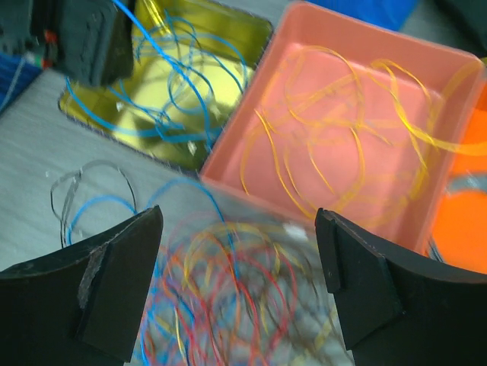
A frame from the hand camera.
As pictured, is the blue cloth @ (388, 14) to the left or the right of the gripper fingers?
a. left b. right
b
Given that the blue cloth @ (388, 14) won't move, must the yellow tray @ (247, 32) go left or right to reach it?
a. right b. left
a
Is 10 cm of forward travel too little to carry the fingertips to the point where they line up with the yellow tray @ (247, 32)?
a. No b. Yes
b
